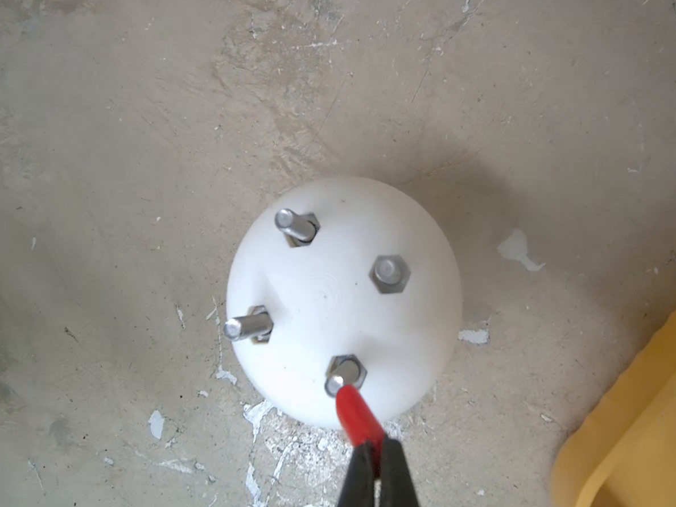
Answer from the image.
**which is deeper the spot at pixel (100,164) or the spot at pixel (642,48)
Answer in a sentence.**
The farther one is the spot at pixel (100,164).

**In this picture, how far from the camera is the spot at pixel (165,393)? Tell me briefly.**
About 11.2 inches.

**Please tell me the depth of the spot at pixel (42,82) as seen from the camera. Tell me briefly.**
13.0 inches or so.

